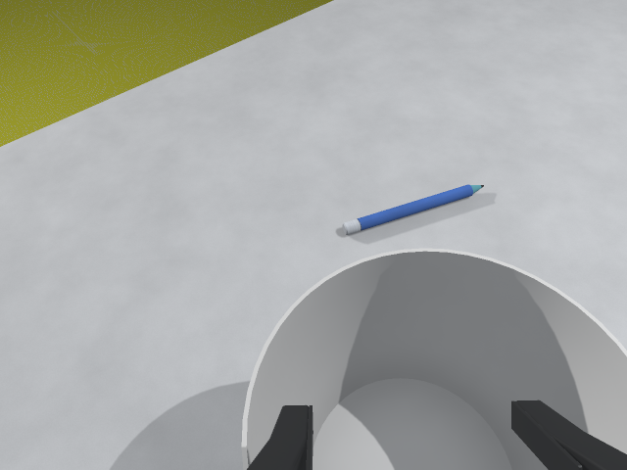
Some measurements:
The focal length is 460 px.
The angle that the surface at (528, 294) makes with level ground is 89 deg.
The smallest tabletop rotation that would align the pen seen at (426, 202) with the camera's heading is 73 deg.
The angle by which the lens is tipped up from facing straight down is 38 deg.
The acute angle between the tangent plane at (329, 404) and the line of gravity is 16 deg.
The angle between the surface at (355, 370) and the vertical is 14 deg.
